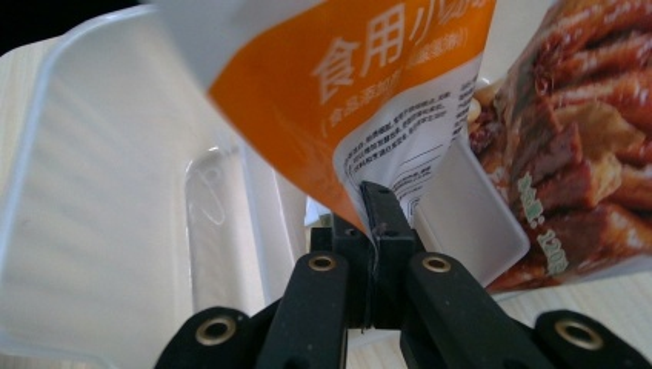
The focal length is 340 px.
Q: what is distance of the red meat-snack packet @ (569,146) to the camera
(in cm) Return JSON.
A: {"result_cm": 11.4}
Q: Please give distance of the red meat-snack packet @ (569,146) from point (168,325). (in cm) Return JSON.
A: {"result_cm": 18.5}
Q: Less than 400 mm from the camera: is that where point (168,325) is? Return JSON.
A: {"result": true}
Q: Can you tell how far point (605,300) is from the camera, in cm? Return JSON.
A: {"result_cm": 15.3}
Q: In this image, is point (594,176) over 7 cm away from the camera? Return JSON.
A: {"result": true}
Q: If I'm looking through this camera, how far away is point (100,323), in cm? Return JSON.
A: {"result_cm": 11.4}
